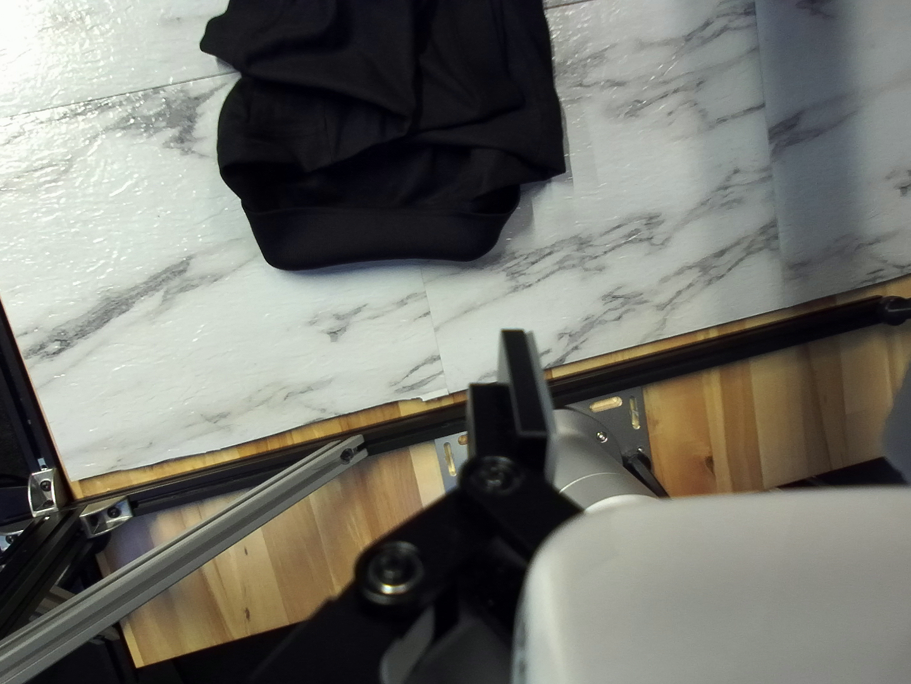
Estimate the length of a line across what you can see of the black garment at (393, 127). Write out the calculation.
Actual size ≈ 25.1 cm
Edge pixels: (219, 137), (560, 118)
Size in the image = √((560 − 219)² + (137 − 118)²) = 342 px
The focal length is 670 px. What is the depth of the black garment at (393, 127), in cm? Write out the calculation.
Depth = focal length × actual size ÷ size in the image = 670 × 25.1 ÷ 342 = 49.2 cm
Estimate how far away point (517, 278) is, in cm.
54.5
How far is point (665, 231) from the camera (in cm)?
55.7
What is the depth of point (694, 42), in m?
0.530
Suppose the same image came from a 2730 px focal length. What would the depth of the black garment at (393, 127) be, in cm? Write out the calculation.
Depth = focal length × actual size ÷ size in the image = 2730 × 25.1 ÷ 342 = 200.4 cm
